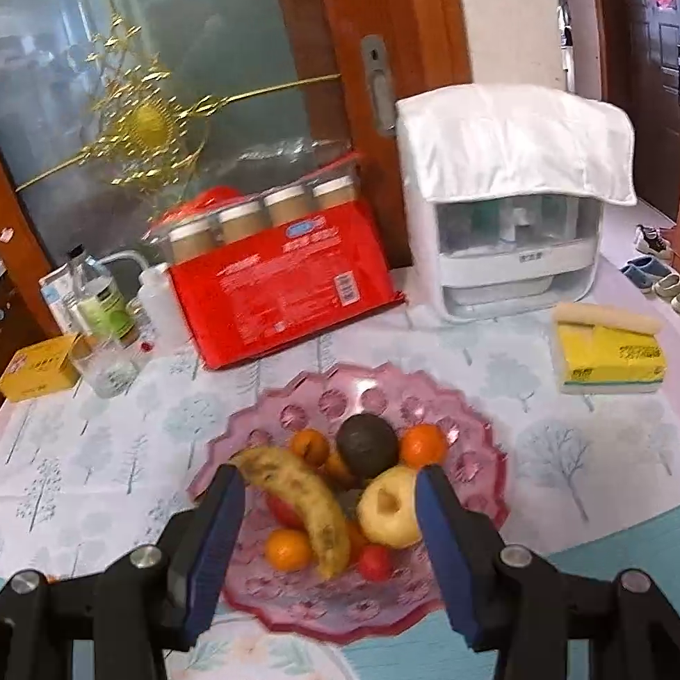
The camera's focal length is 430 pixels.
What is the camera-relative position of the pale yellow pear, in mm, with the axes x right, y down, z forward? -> (51, 119, 332)
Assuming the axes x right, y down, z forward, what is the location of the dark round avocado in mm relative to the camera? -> (32, 68, 359)
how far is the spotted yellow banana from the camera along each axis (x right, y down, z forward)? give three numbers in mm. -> (-16, 108, 313)
